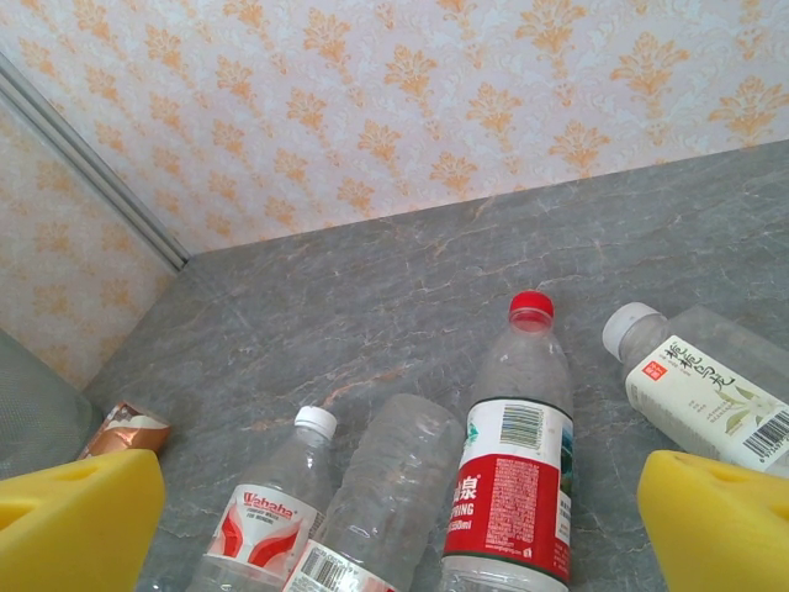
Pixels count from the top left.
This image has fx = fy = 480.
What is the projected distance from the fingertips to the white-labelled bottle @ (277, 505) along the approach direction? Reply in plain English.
Depth-wise, along the approach, the white-labelled bottle @ (277, 505) lies in front of the fingers by 15.2 centimetres.

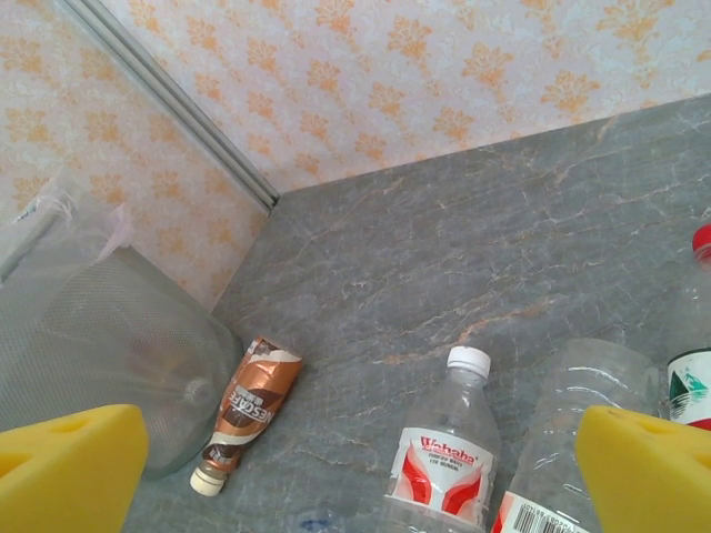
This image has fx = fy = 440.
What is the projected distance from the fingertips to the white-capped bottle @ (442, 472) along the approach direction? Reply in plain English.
Depth-wise, along the approach, the white-capped bottle @ (442, 472) lies in front of the fingers by 11.7 centimetres.

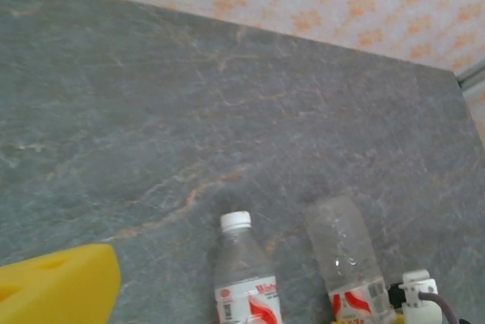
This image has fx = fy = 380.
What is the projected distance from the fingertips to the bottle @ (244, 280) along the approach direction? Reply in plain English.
Depth-wise, along the approach, the bottle @ (244, 280) lies in front of the fingers by 19.2 centimetres.

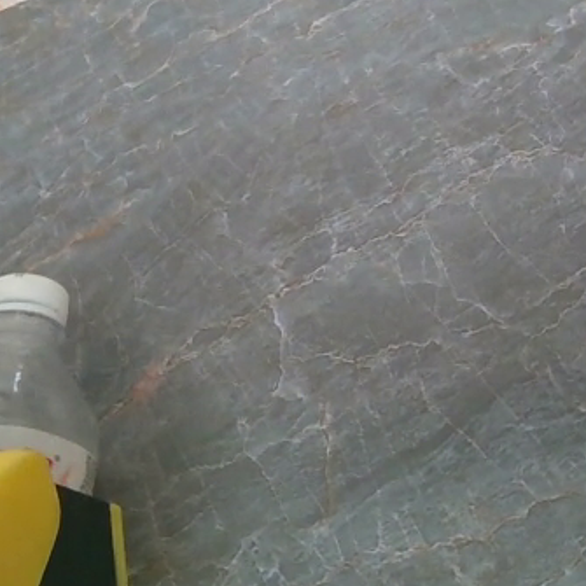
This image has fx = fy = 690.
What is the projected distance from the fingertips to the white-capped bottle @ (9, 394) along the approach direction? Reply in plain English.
Depth-wise, along the approach, the white-capped bottle @ (9, 394) lies in front of the fingers by 10.3 centimetres.

